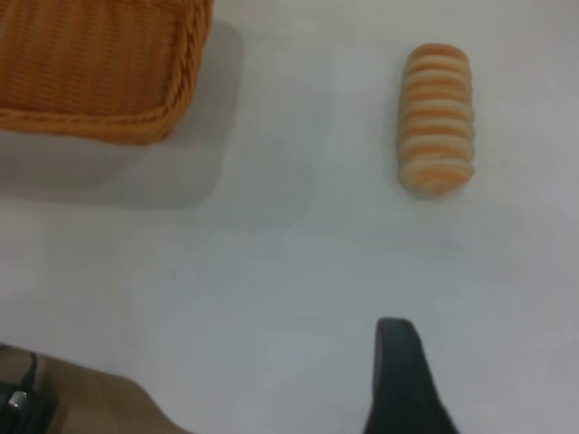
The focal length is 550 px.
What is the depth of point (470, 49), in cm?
53.3
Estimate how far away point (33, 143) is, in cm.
48.9
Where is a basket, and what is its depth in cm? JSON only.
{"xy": [101, 70], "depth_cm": 50.7}
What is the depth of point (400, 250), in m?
0.455
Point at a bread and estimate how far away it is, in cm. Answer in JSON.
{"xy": [437, 115], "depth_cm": 46.0}
